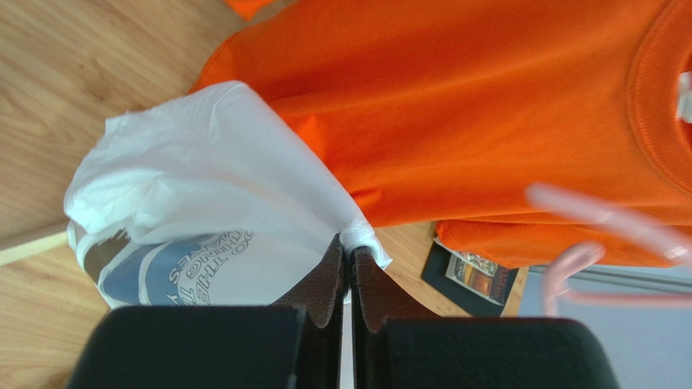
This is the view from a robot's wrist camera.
Find the distance between the book at <476, 276> and the camera. Somewhere near 75.6 cm.
Find the distance between the orange shirt at <487, 97> and the camera. Somewhere near 26.0 cm.
Find the distance between point <281, 76> and the camera. Somewhere near 34.6 cm.
Find the distance between point <35, 243> and the camera. Somewhere near 28.6 cm.
